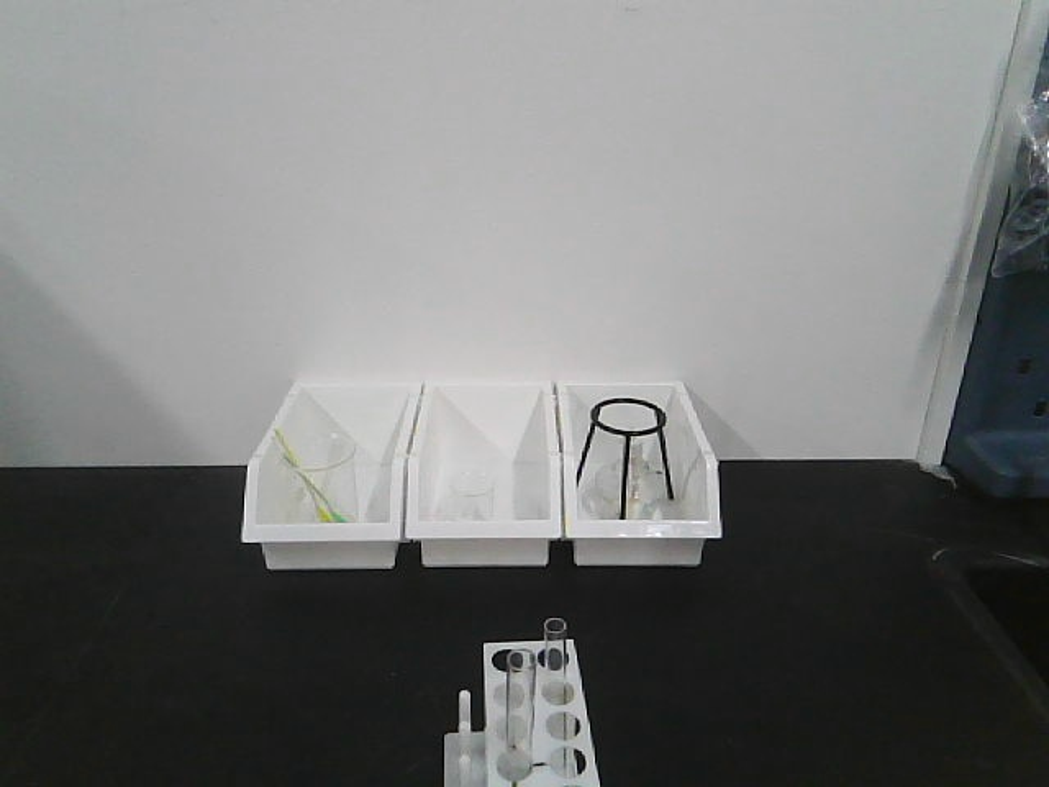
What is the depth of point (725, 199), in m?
0.894
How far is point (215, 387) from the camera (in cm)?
98.1
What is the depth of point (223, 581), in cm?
82.2
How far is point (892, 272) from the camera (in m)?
0.936
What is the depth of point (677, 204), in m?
0.894
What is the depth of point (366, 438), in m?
0.991
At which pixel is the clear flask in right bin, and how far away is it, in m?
(631, 486), 0.898 m
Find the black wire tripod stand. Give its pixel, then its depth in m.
(628, 415), 0.981 m
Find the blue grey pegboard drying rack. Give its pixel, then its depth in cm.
(1000, 441), 97.3 cm
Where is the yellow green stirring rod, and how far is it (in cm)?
(325, 505), 90.3 cm
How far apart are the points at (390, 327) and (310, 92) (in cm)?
26.7
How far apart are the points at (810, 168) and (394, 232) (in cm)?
46.5
